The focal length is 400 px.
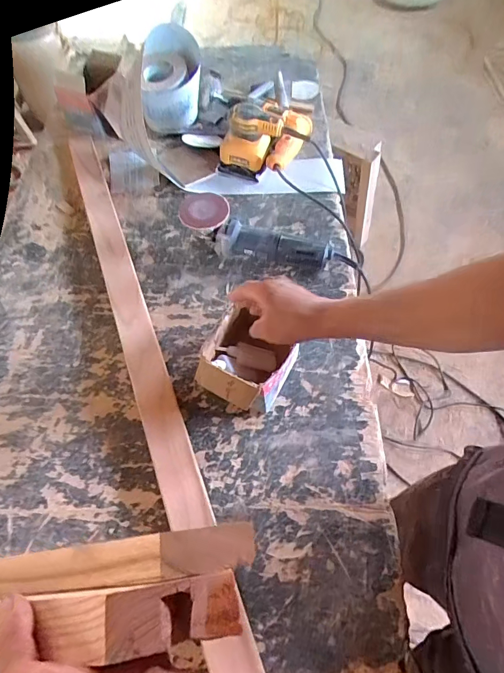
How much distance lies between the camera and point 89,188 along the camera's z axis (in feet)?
2.86

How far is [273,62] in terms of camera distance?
102.9 centimetres

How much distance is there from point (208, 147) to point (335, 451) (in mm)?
684

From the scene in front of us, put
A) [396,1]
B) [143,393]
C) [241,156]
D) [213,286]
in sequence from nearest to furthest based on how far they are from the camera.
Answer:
[143,393] → [213,286] → [241,156] → [396,1]

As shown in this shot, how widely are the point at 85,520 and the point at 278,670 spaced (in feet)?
1.03

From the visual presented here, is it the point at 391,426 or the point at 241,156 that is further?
the point at 391,426

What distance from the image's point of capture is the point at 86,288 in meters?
0.78

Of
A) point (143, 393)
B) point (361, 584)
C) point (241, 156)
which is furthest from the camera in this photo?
point (241, 156)

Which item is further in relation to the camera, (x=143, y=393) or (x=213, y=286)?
(x=213, y=286)

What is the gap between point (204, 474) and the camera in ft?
1.97

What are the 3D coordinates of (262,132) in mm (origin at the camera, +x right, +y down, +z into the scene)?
(21, -415, 819)

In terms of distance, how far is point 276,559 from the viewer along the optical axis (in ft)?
1.77

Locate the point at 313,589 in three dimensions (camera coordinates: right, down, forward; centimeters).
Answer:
(8.0, 32.7, 52.0)

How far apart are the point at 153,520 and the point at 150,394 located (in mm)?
183

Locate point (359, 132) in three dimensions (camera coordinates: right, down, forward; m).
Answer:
(0.321, -0.610, 1.201)

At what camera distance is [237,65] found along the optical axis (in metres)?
1.07

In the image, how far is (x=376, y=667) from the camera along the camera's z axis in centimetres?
47.4

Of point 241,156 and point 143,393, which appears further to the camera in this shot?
point 241,156

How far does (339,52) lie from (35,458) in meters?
2.26

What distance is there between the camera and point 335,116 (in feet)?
6.33

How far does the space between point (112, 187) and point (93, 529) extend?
2.335 feet

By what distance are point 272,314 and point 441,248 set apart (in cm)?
148.3

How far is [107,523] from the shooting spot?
570 mm
